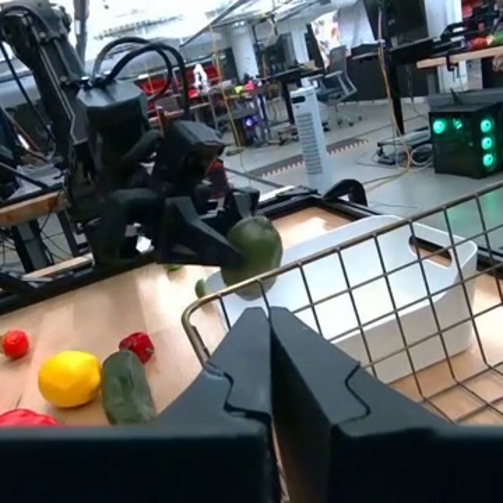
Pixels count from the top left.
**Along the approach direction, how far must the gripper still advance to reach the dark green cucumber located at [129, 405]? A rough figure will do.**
0.19 m or so.

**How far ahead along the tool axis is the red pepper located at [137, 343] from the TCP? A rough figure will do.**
Roughly 0.31 m.

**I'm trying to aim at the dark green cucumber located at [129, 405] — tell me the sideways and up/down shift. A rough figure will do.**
You'd go 0.08 m to the left and 0.18 m down.

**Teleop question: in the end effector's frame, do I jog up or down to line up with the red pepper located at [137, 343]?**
To aim directly at the red pepper located at [137, 343], the end effector must shift, in its own frame, down.

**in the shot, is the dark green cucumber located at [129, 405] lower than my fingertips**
Yes.

